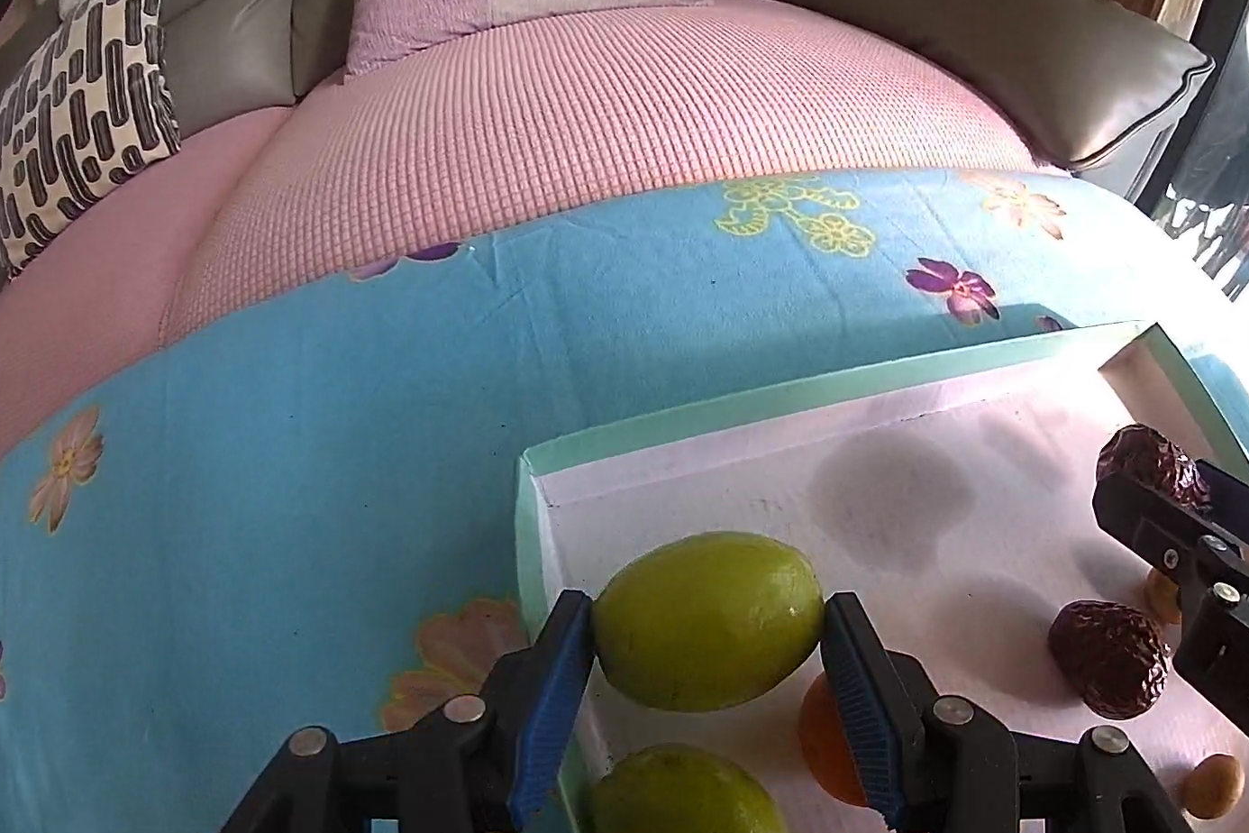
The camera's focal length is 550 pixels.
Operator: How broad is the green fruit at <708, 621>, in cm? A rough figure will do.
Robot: About 5 centimeters.
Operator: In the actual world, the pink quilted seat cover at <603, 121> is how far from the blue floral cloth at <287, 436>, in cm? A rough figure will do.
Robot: About 26 centimeters.
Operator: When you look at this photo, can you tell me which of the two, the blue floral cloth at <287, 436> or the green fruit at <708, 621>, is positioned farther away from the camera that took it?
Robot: The blue floral cloth.
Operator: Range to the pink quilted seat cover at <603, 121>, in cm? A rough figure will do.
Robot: About 30 centimeters.
